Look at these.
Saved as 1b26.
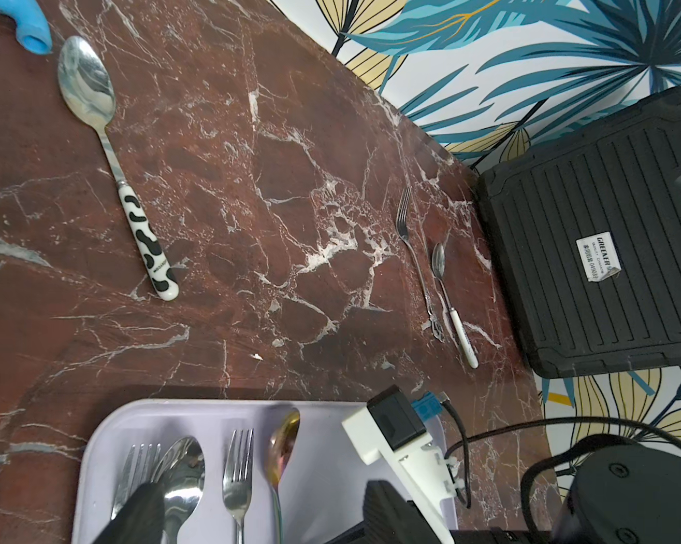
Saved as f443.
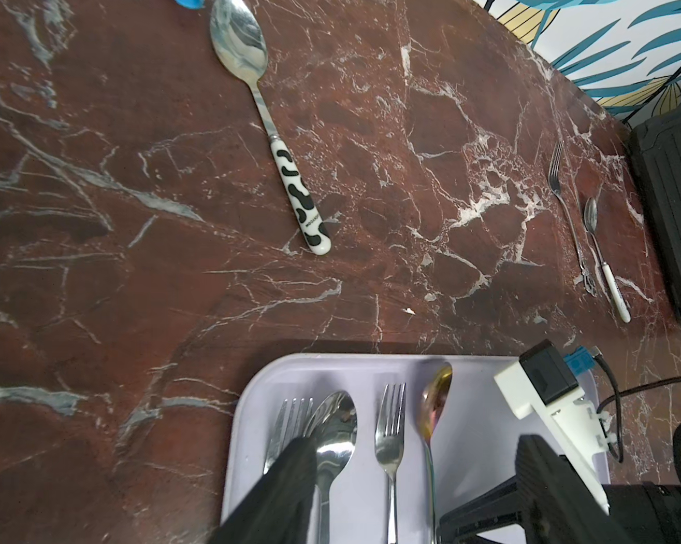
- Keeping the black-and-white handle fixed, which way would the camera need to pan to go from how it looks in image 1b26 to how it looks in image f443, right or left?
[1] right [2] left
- 2
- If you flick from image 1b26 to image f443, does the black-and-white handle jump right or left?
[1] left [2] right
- 2
